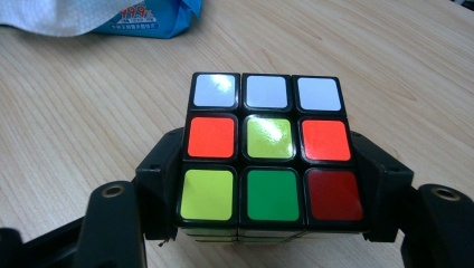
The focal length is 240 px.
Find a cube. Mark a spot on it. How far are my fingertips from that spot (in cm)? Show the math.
Where the fingertips would meet: pixel (255, 147), depth ≈ 11.2 cm
Cube: pixel (267, 150), depth ≈ 7.0 cm
Forward = object depth - fingertip depth = 7.0 - 11.2 = -4.2 cm
Right of the fingertips ≈ 0.0 cm
Down from the fingertips ≈ -0.2 cm
Distance = √(forward² + right² + down²) = √((-4.2)² + 0.0² + (-0.2)²) = 4.2 cm
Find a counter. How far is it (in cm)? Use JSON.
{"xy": [84, 112], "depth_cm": 17.2}
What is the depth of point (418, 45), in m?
0.242
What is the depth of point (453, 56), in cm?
23.6
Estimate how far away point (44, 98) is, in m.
0.175
